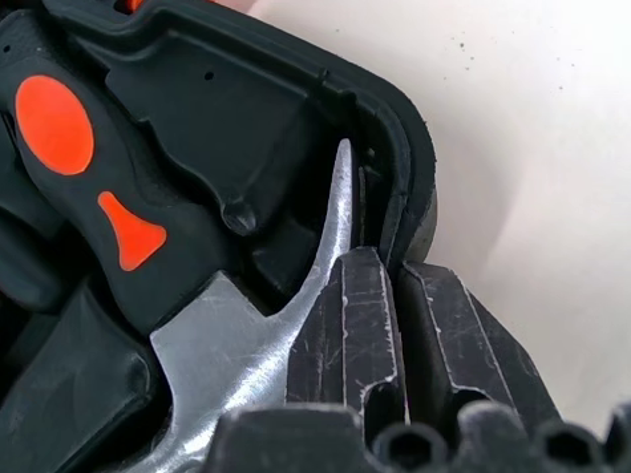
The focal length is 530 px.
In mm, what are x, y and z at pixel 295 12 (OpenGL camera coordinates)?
(-7, 77, -183)

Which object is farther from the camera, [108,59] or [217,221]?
[108,59]

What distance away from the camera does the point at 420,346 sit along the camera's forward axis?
2.97 inches

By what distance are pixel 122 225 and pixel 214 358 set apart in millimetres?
45

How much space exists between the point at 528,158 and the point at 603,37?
4.4 cm

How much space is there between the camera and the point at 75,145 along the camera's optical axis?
0.145 m

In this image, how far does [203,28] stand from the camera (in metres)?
0.136

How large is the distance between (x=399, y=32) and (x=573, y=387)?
117 mm

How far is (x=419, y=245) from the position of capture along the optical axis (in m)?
0.110

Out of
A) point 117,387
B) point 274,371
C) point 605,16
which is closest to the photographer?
point 274,371

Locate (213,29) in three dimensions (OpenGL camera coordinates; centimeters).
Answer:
(-2.5, 5.1, -13.3)

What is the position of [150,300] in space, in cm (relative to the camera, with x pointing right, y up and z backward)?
(-3.9, -1.5, -12.5)

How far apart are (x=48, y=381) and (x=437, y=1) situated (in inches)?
6.12

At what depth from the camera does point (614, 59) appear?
0.460 ft

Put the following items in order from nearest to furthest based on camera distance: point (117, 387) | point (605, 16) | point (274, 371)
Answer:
point (274, 371), point (117, 387), point (605, 16)

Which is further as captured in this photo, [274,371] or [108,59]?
[108,59]

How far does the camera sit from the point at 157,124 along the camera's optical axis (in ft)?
0.477

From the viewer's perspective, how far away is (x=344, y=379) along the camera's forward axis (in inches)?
2.54

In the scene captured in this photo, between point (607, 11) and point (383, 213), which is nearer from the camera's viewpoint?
point (383, 213)

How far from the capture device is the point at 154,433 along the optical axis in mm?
119

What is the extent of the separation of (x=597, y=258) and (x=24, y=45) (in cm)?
17.4

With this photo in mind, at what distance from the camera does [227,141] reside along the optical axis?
12.6 centimetres
